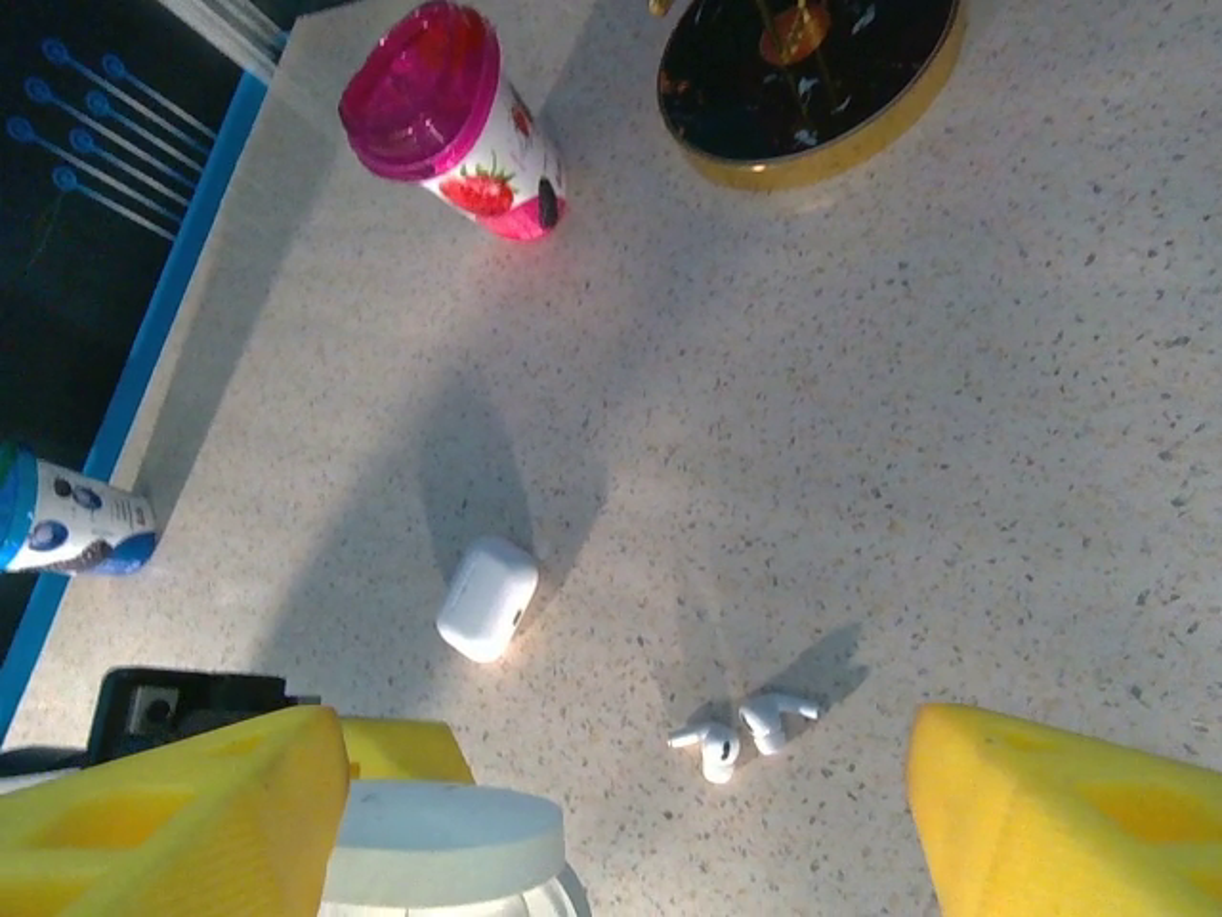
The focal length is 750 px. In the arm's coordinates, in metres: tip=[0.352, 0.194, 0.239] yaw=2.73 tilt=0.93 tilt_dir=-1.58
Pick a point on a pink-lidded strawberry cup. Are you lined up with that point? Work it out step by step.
Pink-lidded strawberry cup: pixel (461, 144)
Spot straight below the gripper: (909, 750)
Offset right in the picture: about -0.150 m
Offset up in the picture: about 0.277 m
Picture right, in the arm's axes = (cos(yaw), sin(yaw)) = (cos(2.73), sin(2.73)) = (-0.916, 0.400)
Picture up, in the arm's axes = (-sin(yaw), cos(yaw)) = (-0.400, -0.916)
Move = offset right * picture right + offset up * picture up = -0.150 * (-0.916, 0.400) + 0.277 * (-0.400, -0.916) = (0.027, -0.314) m
New position = tip + move = (0.352, 0.194) + (0.027, -0.314) = (0.379, -0.120) m
Length of the move = sqrt(0.027^2 + (-0.314)^2) = 0.315 m
Lined up (within 0.02 m)? 0.315 >= 0.02, so no
